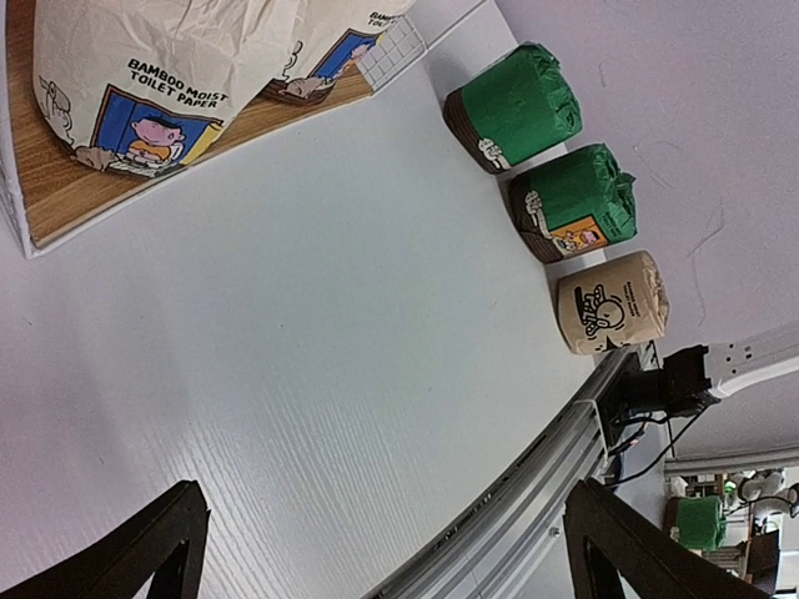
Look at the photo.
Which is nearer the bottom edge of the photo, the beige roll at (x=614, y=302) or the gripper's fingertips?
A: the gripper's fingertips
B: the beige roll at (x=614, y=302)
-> A
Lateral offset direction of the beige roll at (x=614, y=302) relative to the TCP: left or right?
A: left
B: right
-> B
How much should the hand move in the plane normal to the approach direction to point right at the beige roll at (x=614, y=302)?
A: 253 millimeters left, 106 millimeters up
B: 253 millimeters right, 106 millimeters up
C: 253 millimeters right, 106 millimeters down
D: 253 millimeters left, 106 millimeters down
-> C
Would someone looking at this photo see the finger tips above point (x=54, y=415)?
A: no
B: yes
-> A
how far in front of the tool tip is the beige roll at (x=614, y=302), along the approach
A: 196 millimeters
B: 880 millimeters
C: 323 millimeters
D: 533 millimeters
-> C
